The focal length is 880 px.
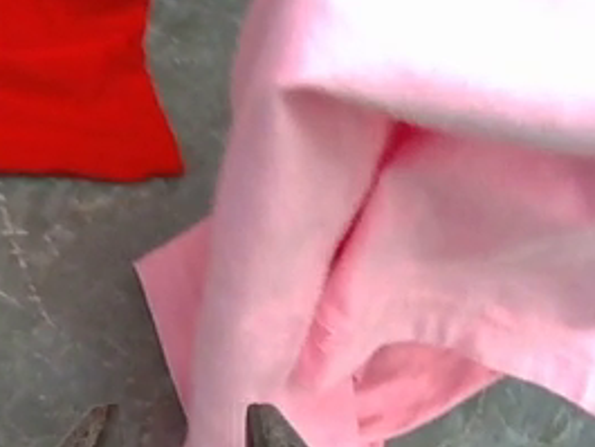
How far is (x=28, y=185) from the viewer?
1.268ft

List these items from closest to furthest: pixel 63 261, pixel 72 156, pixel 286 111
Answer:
pixel 286 111 < pixel 63 261 < pixel 72 156

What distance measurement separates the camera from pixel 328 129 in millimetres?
121

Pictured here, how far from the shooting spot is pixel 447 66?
11.3cm

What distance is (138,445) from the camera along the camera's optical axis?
1.095ft

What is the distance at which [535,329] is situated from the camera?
9.99 inches

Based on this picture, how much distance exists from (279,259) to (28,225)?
25.8 centimetres

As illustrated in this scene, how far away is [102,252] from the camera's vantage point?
0.379 metres

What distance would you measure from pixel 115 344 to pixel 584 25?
10.71 inches

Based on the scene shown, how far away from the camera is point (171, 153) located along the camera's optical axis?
416 mm

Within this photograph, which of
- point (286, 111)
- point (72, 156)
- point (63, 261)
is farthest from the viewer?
point (72, 156)

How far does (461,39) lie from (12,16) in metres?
0.358

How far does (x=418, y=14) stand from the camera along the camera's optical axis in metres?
0.112

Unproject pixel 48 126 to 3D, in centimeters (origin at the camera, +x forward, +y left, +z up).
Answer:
(39.6, 11.4, 4.4)

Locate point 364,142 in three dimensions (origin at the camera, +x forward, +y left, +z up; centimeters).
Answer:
(12.8, -0.9, 1.1)

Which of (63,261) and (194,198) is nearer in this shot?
(63,261)

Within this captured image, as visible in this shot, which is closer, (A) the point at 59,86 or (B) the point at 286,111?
(B) the point at 286,111

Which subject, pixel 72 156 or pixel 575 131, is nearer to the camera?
pixel 575 131

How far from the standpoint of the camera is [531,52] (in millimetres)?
117

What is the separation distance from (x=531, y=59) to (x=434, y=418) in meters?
0.294

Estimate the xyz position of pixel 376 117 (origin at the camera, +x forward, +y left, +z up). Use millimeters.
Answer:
(126, -11, 14)

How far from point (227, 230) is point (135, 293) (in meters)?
0.243

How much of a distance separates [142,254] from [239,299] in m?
0.241
